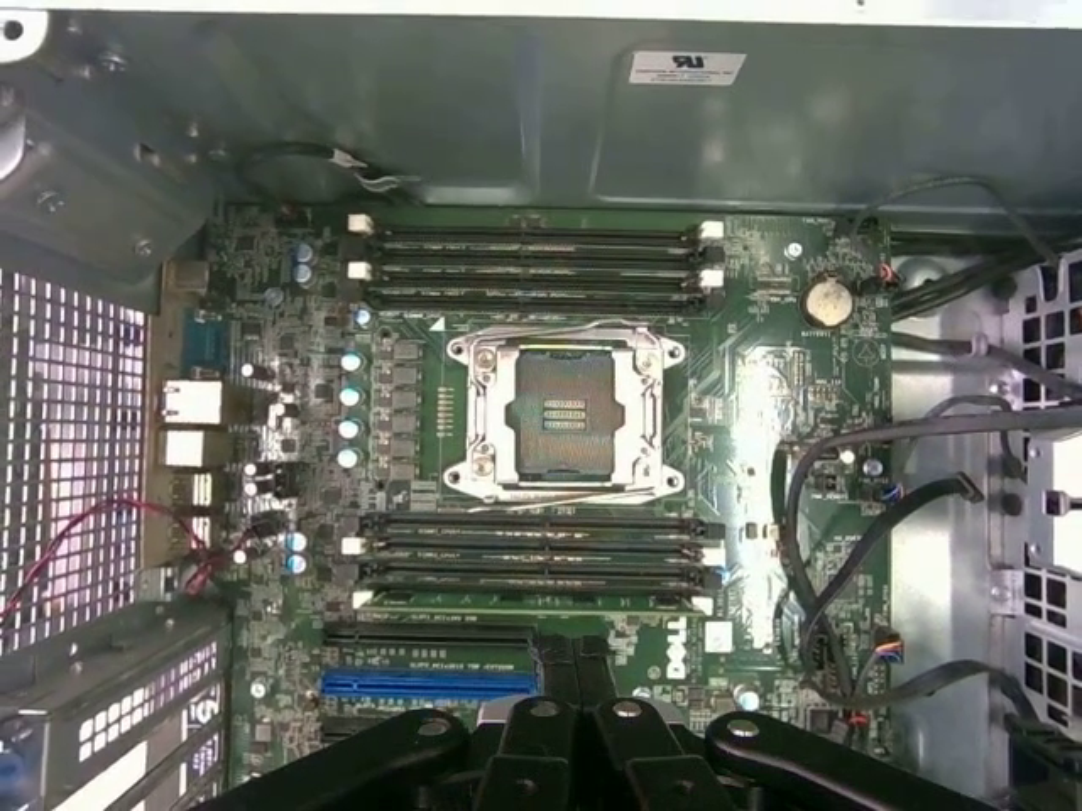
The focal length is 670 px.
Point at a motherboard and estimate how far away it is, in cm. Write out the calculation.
Position in the image: (560, 492)
Edges: (176, 495), (775, 485)
Span in pixels = sqrt((775 - 176)**2 + (495 - 485)**2) = 599 px
Physical span ~ 25.4 cm
Depth = focal length * physical span / span in pixels = 670 * 25.4 / 599 = 28.4 cm
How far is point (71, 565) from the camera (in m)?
0.218
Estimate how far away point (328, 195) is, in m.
0.288
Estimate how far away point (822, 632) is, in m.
0.285
